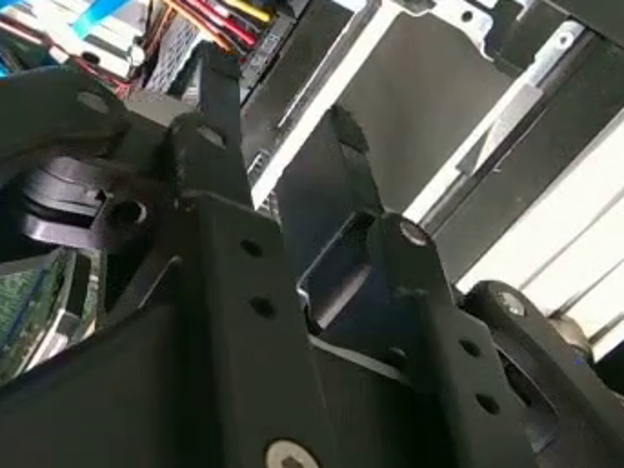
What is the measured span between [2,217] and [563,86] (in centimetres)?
15.2

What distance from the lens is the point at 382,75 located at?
12.89 inches

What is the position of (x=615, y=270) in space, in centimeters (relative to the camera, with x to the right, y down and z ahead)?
(19.2, 2.2, 48.9)

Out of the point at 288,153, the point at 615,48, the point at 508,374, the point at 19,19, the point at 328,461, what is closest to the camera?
the point at 328,461

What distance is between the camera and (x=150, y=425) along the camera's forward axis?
7.0 centimetres

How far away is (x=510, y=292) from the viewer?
12.8 cm

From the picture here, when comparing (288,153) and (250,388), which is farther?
(288,153)

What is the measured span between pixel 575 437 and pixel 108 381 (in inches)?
2.62

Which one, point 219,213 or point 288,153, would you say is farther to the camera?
point 288,153

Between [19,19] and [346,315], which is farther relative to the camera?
[19,19]

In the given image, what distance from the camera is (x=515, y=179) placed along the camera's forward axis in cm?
21.2

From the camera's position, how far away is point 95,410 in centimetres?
6.8

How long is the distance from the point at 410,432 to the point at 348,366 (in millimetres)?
10

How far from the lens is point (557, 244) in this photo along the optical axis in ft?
1.544

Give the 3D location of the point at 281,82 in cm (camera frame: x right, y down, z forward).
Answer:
(-0.9, -4.4, 20.8)

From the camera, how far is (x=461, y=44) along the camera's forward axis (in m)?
0.265

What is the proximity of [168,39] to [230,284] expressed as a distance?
19.1 cm

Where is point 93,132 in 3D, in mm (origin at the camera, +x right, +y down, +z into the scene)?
(-31, -14, 100)

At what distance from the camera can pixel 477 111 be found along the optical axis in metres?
0.233

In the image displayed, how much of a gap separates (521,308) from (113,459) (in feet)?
0.259

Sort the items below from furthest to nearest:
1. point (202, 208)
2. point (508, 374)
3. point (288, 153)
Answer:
point (288, 153), point (508, 374), point (202, 208)

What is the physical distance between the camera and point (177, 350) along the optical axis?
8.0 cm

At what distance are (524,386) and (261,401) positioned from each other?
5.6 centimetres
